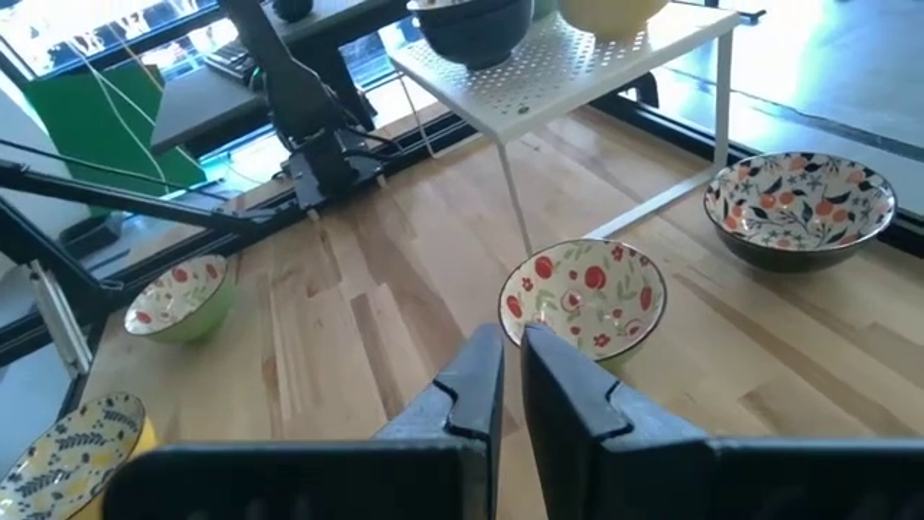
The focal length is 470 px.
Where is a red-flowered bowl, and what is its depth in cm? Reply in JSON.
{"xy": [168, 298], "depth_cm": 55.2}
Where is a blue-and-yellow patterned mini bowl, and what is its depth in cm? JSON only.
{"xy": [52, 484], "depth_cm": 39.5}
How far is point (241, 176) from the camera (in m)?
2.680
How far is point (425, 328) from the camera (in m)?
0.443
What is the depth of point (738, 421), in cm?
30.1
